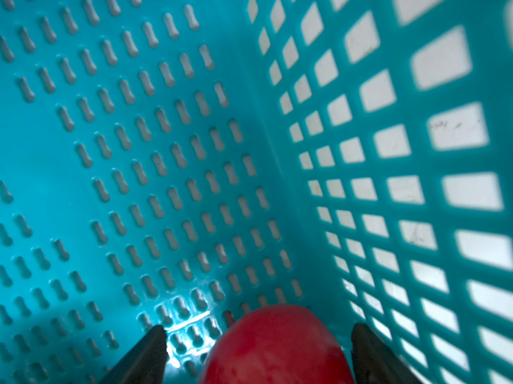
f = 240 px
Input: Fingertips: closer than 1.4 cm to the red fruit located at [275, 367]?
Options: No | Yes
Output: No
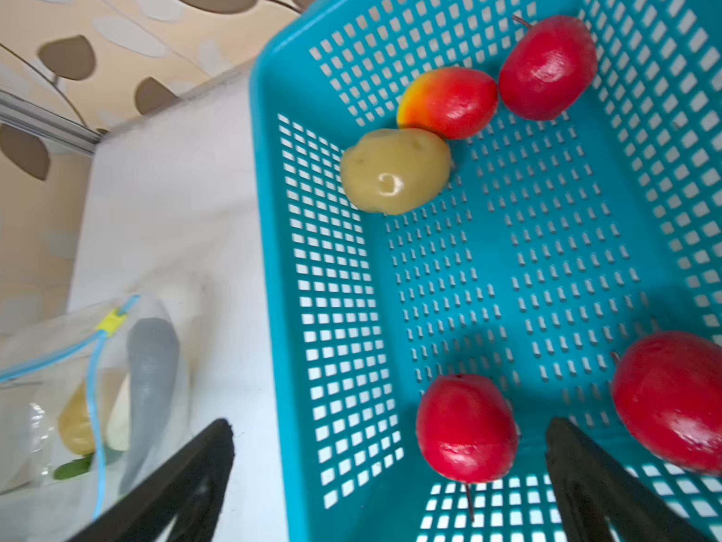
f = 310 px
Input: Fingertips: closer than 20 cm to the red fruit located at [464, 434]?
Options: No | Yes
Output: Yes
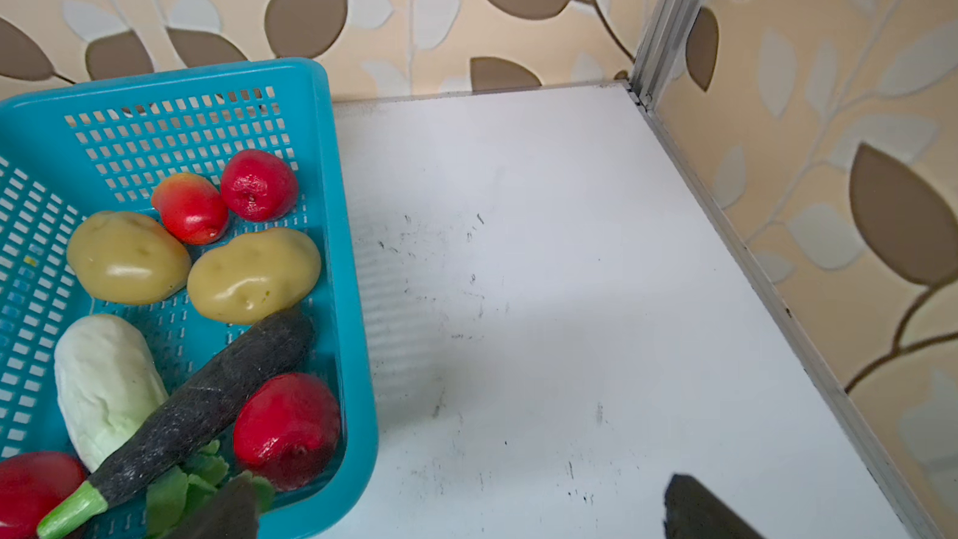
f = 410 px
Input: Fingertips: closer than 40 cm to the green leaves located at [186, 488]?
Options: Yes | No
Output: Yes
